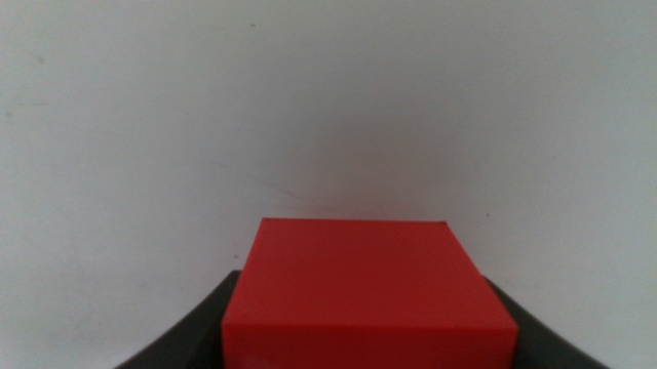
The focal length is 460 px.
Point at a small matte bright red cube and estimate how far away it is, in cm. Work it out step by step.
Location: (363, 295)
Opposite edges: (233, 293), (493, 293)
Span in pixels = 493 - 233 = 260 px
Physical span ~ 5.6 cm
Depth = focal length * physical span / span in pixels = 460 * 5.6 / 260 = 9.9 cm
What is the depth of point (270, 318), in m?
0.08
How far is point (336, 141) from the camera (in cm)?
14.5
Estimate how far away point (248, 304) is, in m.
0.09
